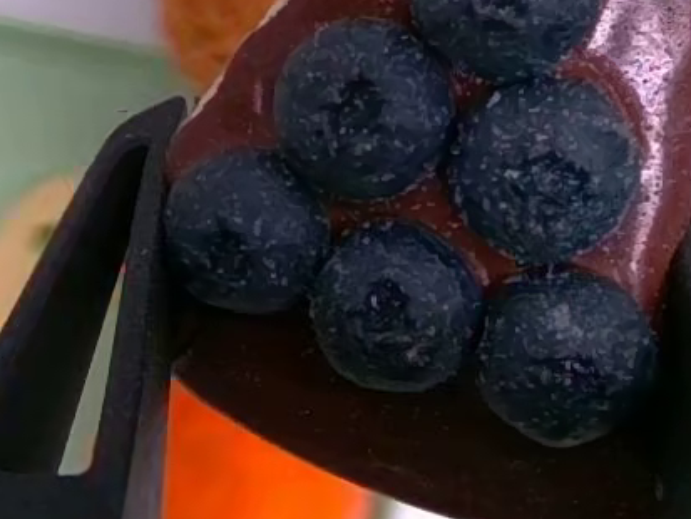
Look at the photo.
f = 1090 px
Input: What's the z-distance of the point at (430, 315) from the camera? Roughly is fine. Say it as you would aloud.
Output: Eleven centimetres.
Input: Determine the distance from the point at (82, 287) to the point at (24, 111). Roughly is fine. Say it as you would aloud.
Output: Twenty-five centimetres.
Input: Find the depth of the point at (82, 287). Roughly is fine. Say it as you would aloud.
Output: Eleven centimetres.
